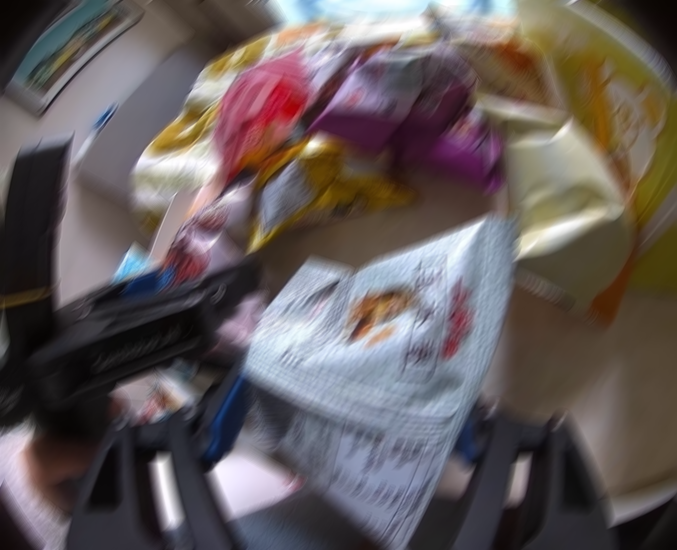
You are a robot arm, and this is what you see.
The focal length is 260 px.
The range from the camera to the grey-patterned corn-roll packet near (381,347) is 76 millimetres.
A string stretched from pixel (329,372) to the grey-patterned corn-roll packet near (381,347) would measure 20 millimetres.
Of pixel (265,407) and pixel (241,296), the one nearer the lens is pixel (265,407).
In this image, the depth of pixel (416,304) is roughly 76 millimetres.
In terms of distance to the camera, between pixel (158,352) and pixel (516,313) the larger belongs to pixel (516,313).
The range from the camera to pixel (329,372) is 84 millimetres.
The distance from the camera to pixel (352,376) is 80 millimetres.
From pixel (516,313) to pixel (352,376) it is 99 millimetres.
